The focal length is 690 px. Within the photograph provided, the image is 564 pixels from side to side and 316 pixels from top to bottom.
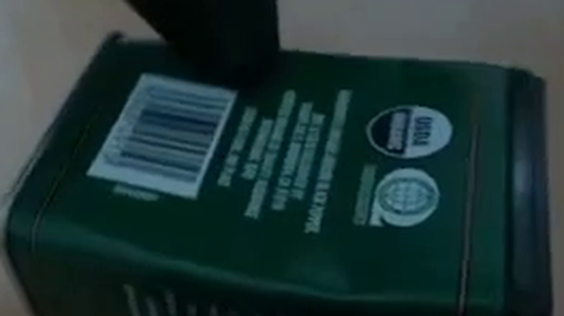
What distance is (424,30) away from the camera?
0.191 metres

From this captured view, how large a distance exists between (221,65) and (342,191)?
1.40 inches

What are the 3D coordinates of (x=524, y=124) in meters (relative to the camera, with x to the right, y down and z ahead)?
(0.038, -0.005, 0.122)

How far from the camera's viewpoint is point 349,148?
0.118m

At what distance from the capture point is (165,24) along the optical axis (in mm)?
127

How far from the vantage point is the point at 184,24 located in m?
0.127

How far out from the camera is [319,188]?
11.3 cm

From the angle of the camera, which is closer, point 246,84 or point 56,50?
point 246,84

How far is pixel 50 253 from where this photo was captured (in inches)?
4.19

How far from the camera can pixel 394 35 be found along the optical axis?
19.0 centimetres

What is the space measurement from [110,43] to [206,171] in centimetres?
3.9

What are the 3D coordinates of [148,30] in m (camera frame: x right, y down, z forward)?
(-0.038, -0.036, 0.198)

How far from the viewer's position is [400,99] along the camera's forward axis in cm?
12.6

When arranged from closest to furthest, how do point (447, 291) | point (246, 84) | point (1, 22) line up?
point (447, 291)
point (246, 84)
point (1, 22)

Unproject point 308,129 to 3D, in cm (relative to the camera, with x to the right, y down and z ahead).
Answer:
(0.4, -0.5, 12.2)

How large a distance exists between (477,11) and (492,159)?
8.9 cm

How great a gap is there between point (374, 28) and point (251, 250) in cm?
10.3

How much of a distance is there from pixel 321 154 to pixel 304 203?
11mm

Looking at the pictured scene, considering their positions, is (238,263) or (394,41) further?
(394,41)

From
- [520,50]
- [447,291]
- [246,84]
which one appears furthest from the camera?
[520,50]

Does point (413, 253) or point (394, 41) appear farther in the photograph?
point (394, 41)

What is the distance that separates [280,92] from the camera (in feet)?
0.421

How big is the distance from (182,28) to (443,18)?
0.290 feet
